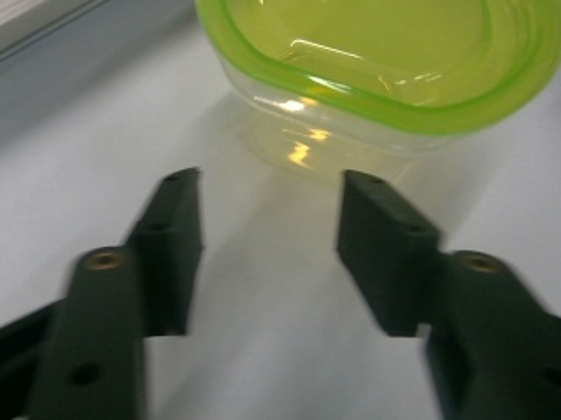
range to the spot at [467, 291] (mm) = 70
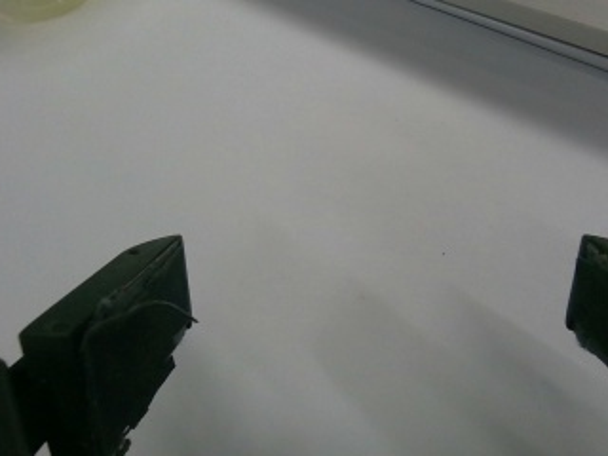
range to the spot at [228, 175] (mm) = 173
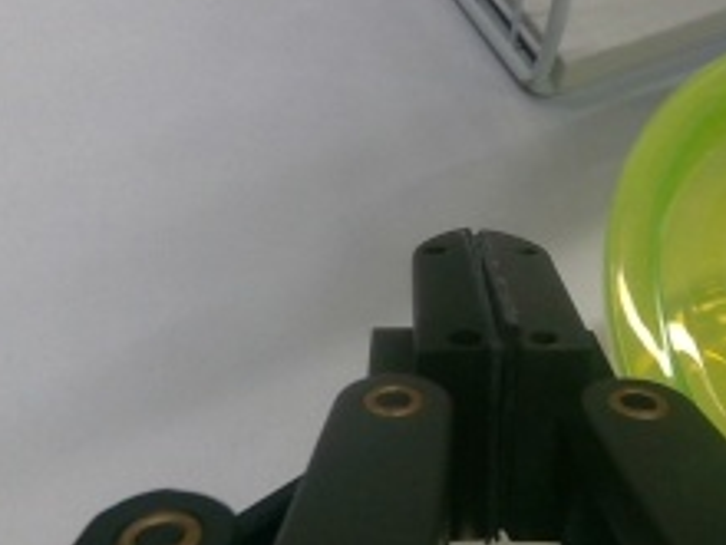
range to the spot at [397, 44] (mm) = 209
